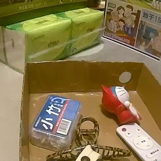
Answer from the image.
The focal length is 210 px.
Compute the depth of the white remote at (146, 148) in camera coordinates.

27.5 cm

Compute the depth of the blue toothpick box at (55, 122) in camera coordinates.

27.6 cm

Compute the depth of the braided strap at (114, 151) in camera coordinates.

27.5 cm

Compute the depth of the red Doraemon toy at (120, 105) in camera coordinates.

31.2 cm

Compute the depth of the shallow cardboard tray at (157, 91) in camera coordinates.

32.8 cm

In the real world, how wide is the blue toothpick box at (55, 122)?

5.6 cm

